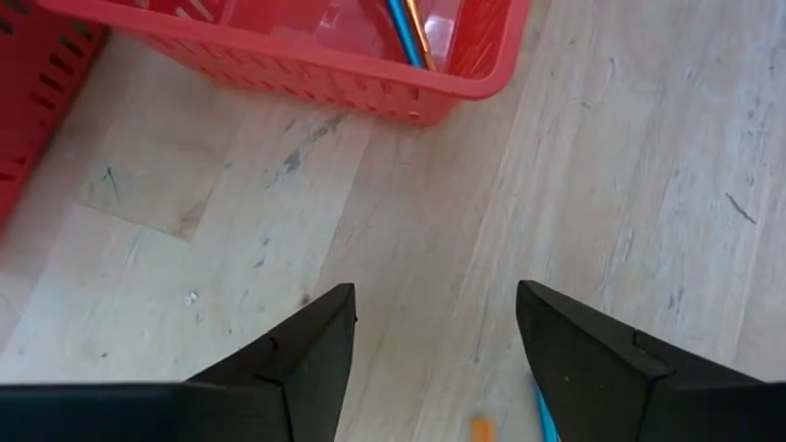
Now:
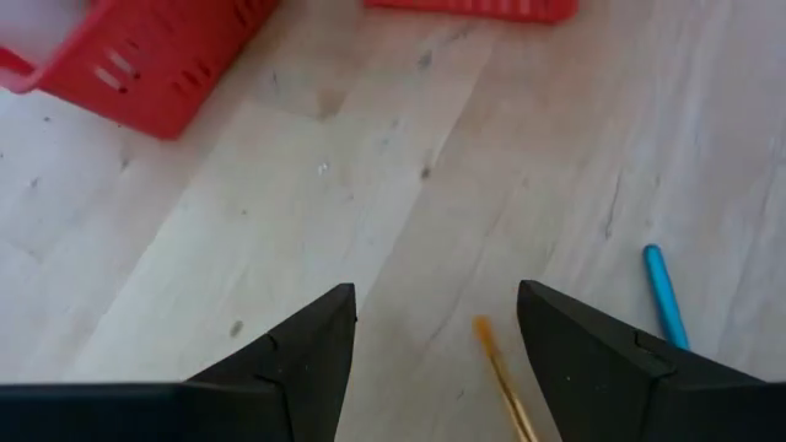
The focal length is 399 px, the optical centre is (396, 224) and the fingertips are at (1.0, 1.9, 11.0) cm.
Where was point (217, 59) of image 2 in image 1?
[31, 143]
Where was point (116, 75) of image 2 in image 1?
out of view
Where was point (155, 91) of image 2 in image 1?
out of view
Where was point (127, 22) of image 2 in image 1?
out of view
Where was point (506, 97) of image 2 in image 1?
[381, 208]
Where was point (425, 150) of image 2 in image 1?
[303, 273]
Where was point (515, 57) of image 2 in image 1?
[389, 157]
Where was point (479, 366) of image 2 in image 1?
out of view
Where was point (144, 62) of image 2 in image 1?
out of view
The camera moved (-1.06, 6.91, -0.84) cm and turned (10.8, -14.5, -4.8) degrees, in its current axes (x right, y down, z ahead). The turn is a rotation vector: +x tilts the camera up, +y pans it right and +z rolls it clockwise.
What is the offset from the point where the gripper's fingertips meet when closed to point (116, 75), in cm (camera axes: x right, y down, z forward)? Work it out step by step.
Same point in image 1: out of view, so can't triangulate
Depth by eye ~ 13.9 cm
Right of the camera ~ -9.9 cm
Down from the camera ~ -5.3 cm
Offset = (right, down, depth) - fingertips = (-9.9, -5.3, 13.9) - (1.0, 1.9, 11.0) = (-10.9, -7.2, 2.9) cm
If I closed now, would that point be between the fingertips? no
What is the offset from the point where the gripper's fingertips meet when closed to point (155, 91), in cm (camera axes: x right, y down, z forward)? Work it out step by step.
Same point in image 1: out of view, so can't triangulate
Depth by eye ~ 15.5 cm
Right of the camera = (x - centre x) * depth / focal length = (155 - 396) * 15.5 / 399 = -9.4 cm
Down from the camera = (y - centre y) * depth / focal length = (91 - 224) * 15.5 / 399 = -5.2 cm
Offset = (right, down, depth) - fingertips = (-9.4, -5.2, 15.5) - (1.0, 1.9, 11.0) = (-10.4, -7.1, 4.5) cm
If I closed now, would that point be between the fingertips? no
